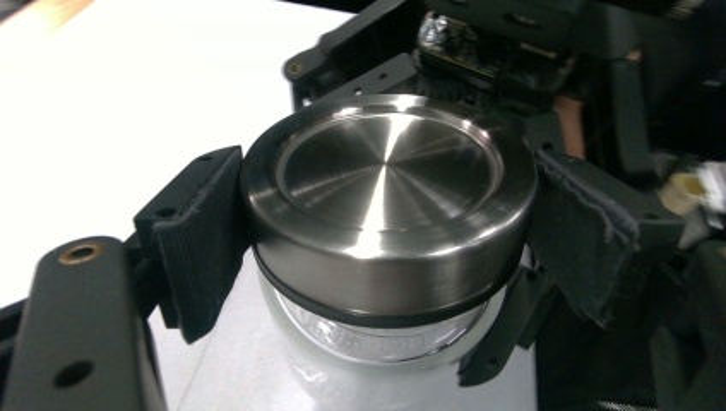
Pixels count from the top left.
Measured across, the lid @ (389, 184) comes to 6 cm.
